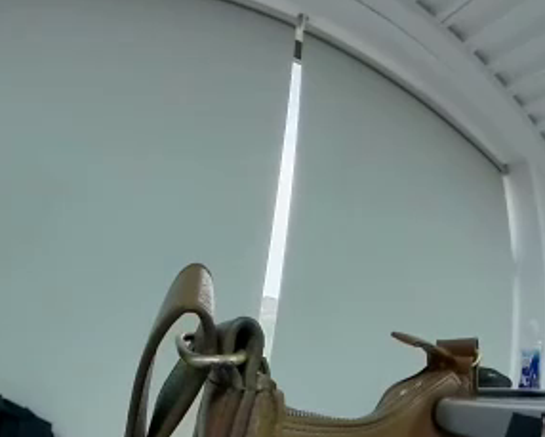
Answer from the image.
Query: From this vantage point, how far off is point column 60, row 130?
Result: about 752 mm
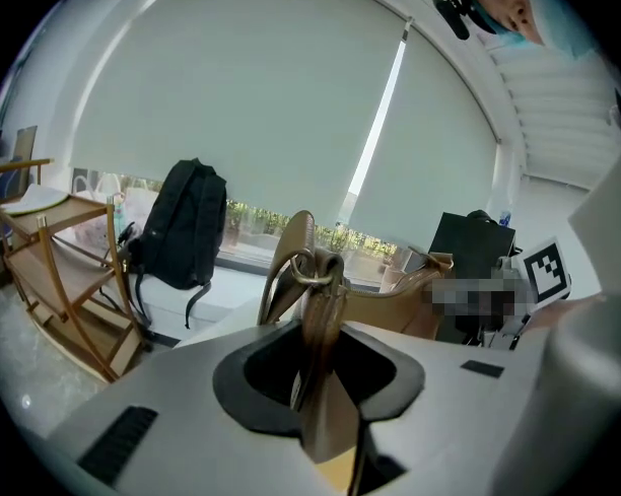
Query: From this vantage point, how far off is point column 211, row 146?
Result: about 501 mm
